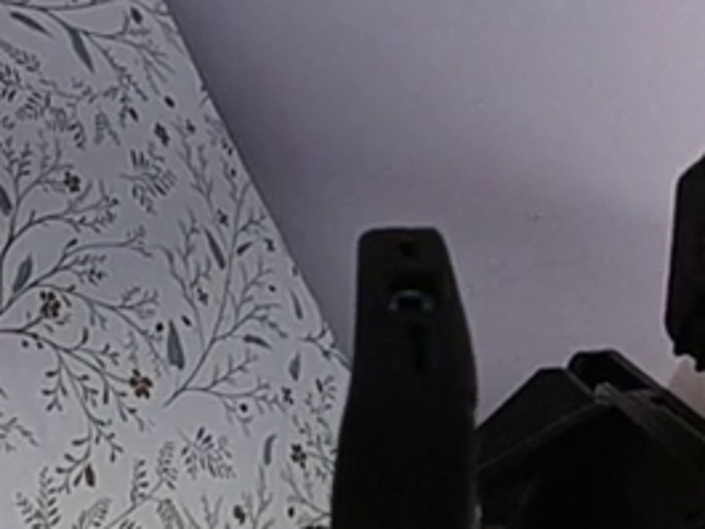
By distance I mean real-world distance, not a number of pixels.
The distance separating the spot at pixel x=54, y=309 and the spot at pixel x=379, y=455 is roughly seventeen inches.
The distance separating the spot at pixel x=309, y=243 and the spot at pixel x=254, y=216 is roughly three inches.
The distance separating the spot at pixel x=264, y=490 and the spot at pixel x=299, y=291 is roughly eight inches.
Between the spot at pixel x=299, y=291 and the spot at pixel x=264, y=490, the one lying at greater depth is the spot at pixel x=299, y=291.
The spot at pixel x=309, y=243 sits thirty-two inches from the camera.
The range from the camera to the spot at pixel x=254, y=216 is twenty-nine inches.
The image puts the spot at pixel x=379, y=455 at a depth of three inches.
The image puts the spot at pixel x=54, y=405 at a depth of eighteen inches.
